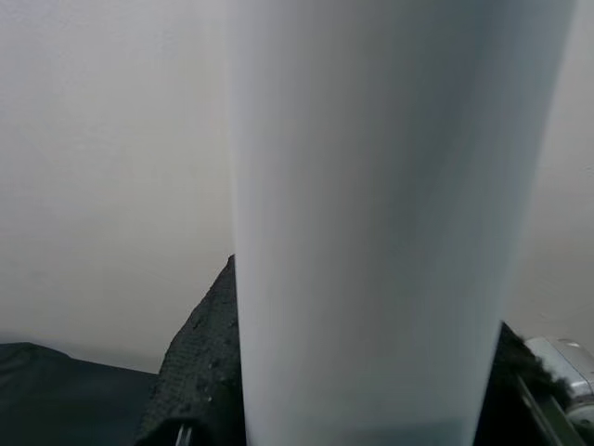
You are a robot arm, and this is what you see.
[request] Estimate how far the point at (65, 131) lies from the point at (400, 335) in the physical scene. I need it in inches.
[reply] 15.2 inches
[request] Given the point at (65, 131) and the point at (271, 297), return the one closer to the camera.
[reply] the point at (271, 297)
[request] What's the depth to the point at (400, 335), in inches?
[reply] 2.5 inches
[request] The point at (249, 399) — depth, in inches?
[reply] 2.5 inches
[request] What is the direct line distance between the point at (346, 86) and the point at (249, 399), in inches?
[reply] 2.1 inches
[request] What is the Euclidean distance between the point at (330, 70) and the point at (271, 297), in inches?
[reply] 1.5 inches
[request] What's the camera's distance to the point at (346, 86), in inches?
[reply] 2.0 inches
